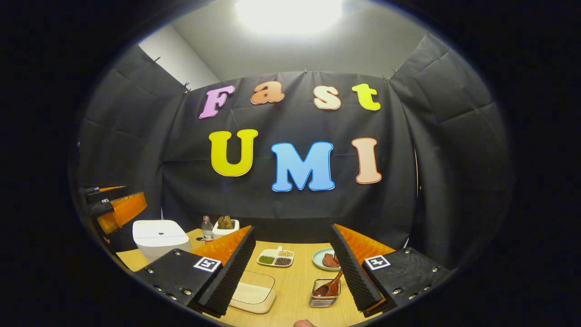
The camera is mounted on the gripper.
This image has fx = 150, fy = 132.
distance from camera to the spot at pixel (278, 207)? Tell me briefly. It's about 31 inches away.
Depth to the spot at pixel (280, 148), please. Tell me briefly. I'd say 33 inches.
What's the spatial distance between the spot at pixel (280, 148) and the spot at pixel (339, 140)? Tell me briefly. Straight line: 14 inches.
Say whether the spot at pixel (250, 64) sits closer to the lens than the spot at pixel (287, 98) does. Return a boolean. False
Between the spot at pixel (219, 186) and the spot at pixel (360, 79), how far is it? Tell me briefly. Somewhere around 55 inches.
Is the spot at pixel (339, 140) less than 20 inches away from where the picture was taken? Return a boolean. False
